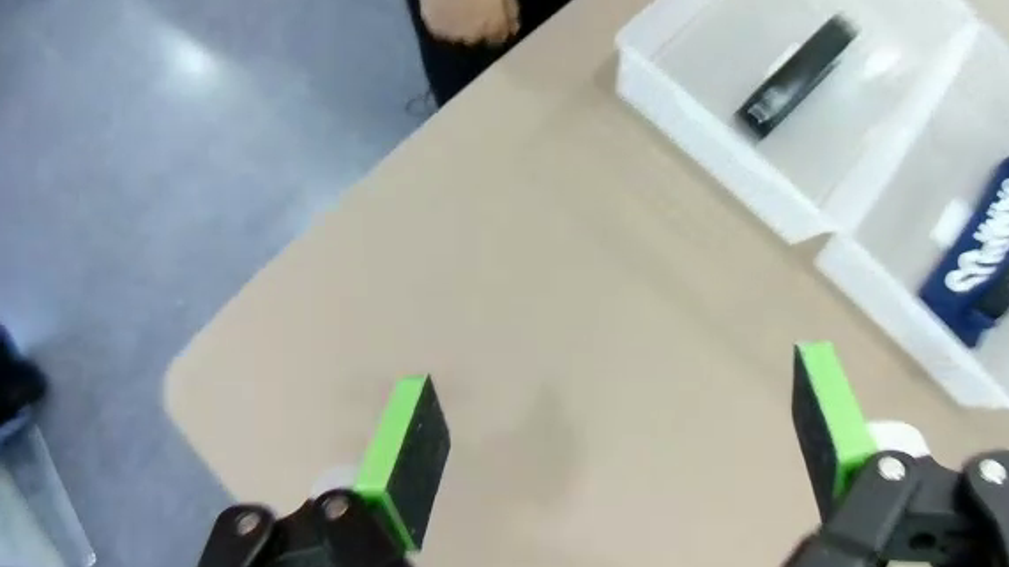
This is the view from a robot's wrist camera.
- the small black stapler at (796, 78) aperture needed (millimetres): 35
